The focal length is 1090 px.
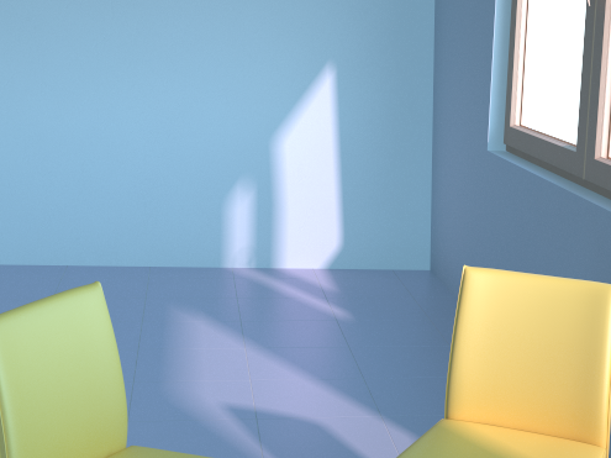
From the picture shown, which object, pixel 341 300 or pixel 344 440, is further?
pixel 341 300

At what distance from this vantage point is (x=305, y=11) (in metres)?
5.21

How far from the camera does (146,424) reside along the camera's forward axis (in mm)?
3336

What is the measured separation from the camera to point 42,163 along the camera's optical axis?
16.9 feet

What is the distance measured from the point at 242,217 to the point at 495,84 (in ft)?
5.01

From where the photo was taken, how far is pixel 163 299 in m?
4.72

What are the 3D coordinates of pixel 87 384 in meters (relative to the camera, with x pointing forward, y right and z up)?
(2.12, -0.42, -0.30)

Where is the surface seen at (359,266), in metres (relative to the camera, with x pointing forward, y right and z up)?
(5.34, 0.27, -0.18)

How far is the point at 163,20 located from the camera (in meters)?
5.14

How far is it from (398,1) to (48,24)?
5.41ft

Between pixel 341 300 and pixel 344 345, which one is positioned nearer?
pixel 344 345

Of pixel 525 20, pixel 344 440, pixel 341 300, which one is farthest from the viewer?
pixel 341 300

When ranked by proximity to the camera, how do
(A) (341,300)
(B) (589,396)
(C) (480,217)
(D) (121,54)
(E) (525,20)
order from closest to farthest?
(B) (589,396) < (E) (525,20) < (C) (480,217) < (A) (341,300) < (D) (121,54)

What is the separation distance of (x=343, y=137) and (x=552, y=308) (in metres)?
3.03

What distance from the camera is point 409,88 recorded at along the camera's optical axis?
5.29m

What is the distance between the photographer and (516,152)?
13.8ft

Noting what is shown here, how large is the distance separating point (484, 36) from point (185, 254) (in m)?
1.82

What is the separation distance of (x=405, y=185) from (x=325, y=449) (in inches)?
92.7

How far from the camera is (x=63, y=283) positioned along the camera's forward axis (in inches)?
195

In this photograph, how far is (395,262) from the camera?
210 inches

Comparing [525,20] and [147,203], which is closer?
[525,20]

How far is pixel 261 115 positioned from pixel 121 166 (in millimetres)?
698

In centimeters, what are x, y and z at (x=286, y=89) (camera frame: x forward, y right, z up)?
(523, -9, 67)
